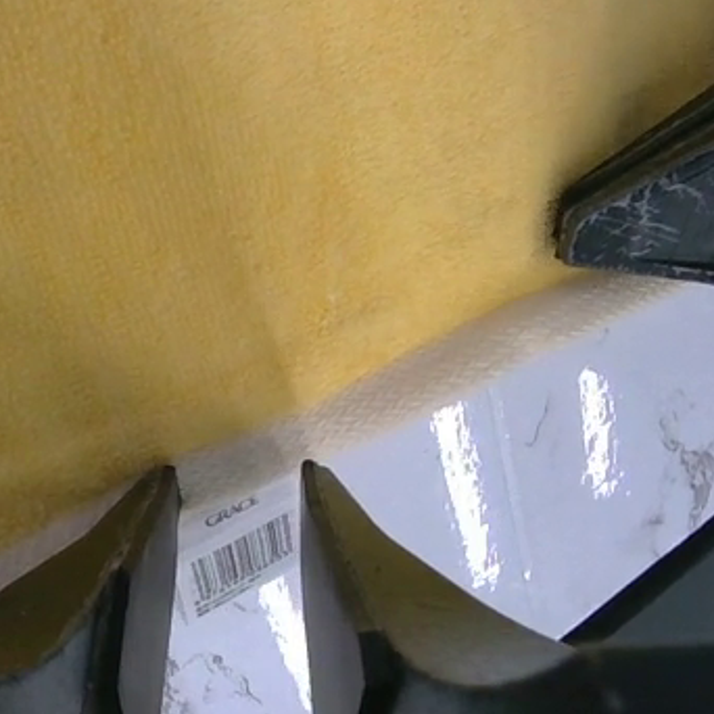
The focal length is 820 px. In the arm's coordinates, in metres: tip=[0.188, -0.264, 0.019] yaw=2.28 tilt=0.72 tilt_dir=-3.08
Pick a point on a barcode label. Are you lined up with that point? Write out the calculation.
Barcode label: at (222, 573)
Where the gripper would land if lowered straight down: (205, 466)
Gap right in the picture ≈ 0.004 m
Gap up in the picture ≈ -0.026 m
Picture right, in the arm's axes = (cos(yaw), sin(yaw)) = (cos(2.28), sin(2.28)) = (-0.651, 0.759)
Picture up, in the arm's axes = (-sin(yaw), cos(yaw)) = (-0.759, -0.651)
Move = gap right × picture right + gap up × picture up = 0.004 × (-0.651, 0.759) + (-0.026) × (-0.759, -0.651) = (0.017, 0.020) m
Goal = tip + move = (0.188, -0.264) + (0.017, 0.020) = (0.205, -0.244) m
Length of the move = √(0.017² + 0.020²) = 0.026 m
Lined up (within 0.02 m)? 0.026 ≥ 0.02, so no
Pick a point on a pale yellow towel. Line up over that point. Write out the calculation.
Pale yellow towel: at (126, 165)
Where the gripper would land if lowered straight down: (205, 466)
Gap right in the picture ≈ -0.015 m
Gap up in the picture ≈ 0.058 m
Picture right, in the arm's axes = (cos(yaw), sin(yaw)) = (cos(2.28), sin(2.28)) = (-0.651, 0.759)
Picture up, in the arm's axes = (-sin(yaw), cos(yaw)) = (-0.759, -0.651)
Move = gap right × picture right + gap up × picture up = -0.015 × (-0.651, 0.759) + 0.058 × (-0.759, -0.651) = (-0.034, -0.049) m
Goal = tip + move = (0.188, -0.264) + (-0.034, -0.049) = (0.154, -0.313) m
Length of the move = √((-0.034)² + (-0.049)²) = 0.060 m
Lined up before the move (within 0.02 m)? 0.060 ≥ 0.02, so no
